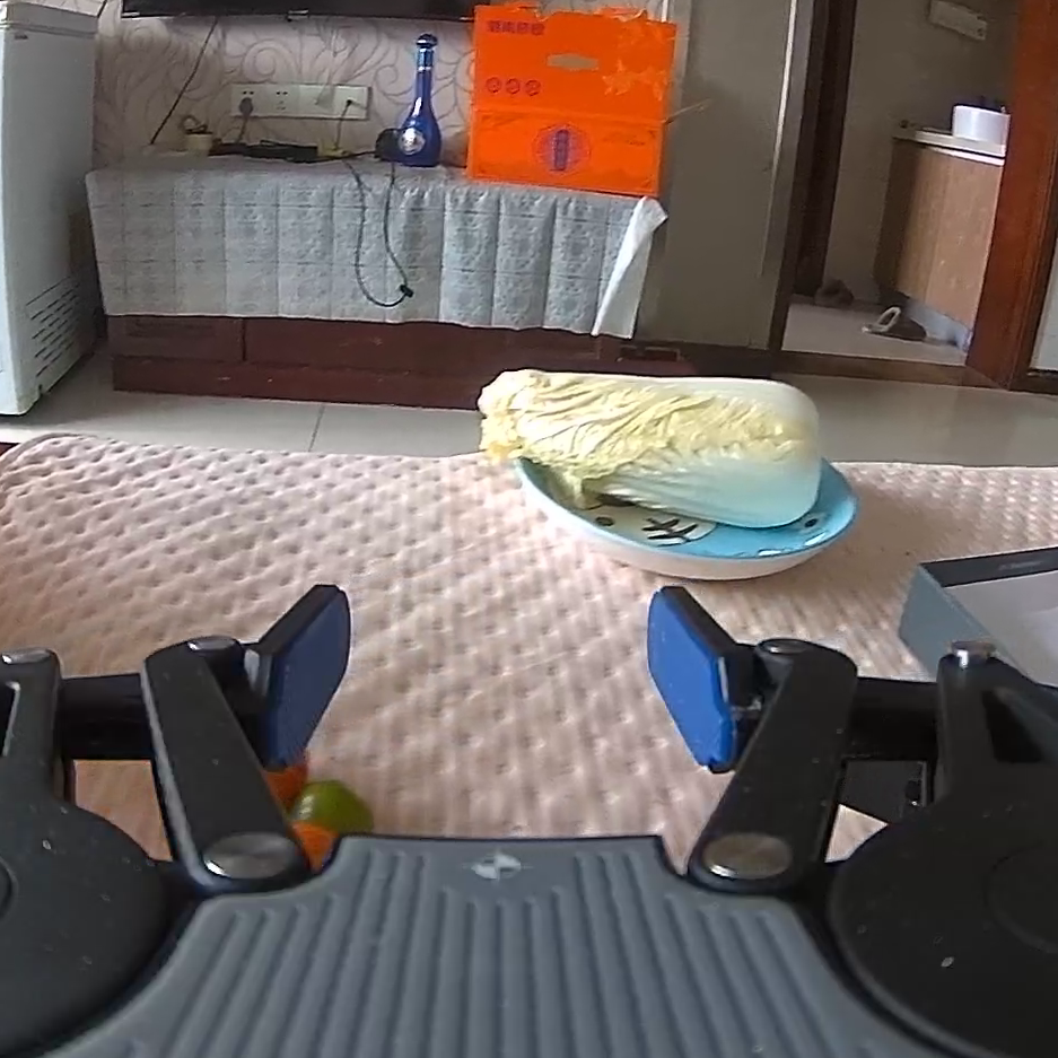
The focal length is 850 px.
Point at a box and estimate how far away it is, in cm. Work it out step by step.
Pixel: (568, 89)
Opposite edges: (473, 87), (665, 106)
Apparent size = √((665 − 473)² + (106 − 87)²) = 193 px
Physical size ≈ 40.0 cm
Distance = focal length × physical size / apparent size = 850 × 40.0 / 193 = 176.2 cm
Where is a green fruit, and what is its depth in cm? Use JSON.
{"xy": [330, 803], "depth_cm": 24.8}
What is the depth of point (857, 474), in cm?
58.7
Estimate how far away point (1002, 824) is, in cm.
5.5
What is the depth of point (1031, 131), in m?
2.279
